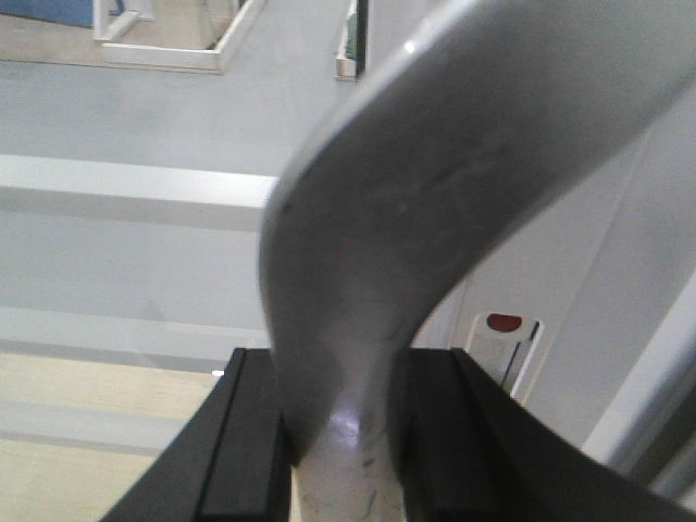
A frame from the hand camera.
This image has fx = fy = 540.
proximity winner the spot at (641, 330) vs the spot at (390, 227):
spot at (390, 227)
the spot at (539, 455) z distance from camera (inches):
2.8
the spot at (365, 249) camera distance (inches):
2.5
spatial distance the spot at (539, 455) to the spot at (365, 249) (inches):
1.4
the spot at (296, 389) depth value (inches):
3.1
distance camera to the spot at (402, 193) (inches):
2.3
